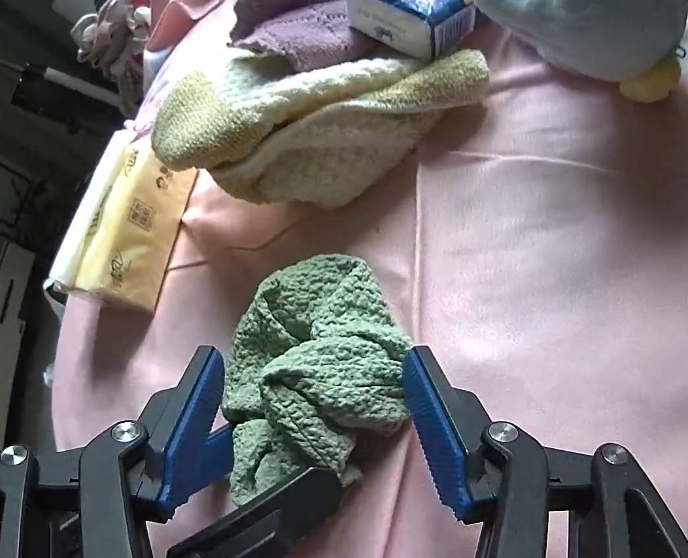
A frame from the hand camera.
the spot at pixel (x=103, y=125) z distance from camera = 1.102 metres
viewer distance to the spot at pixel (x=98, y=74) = 1.018 metres
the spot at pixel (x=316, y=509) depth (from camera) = 0.103 metres
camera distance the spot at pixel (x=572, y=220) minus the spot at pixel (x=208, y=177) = -0.146 metres
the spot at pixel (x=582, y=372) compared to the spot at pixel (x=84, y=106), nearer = the spot at pixel (x=582, y=372)
